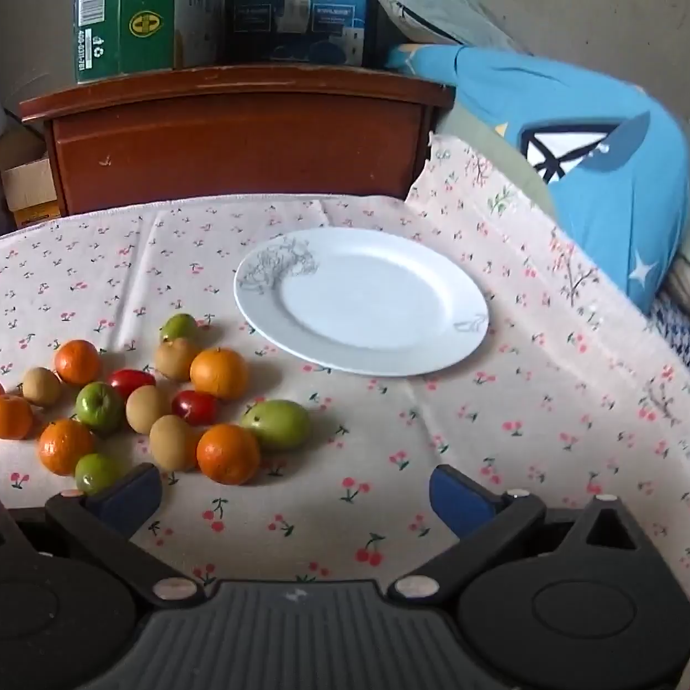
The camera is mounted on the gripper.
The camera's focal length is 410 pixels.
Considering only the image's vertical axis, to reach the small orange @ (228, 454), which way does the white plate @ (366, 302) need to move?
down
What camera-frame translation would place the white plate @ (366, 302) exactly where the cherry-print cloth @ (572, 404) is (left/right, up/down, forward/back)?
0.144m to the right / 0.079m down / 0.072m back
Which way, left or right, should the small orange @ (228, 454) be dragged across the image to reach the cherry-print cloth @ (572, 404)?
right
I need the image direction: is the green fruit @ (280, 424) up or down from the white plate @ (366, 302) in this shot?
down
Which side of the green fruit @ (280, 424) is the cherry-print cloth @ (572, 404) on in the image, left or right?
right
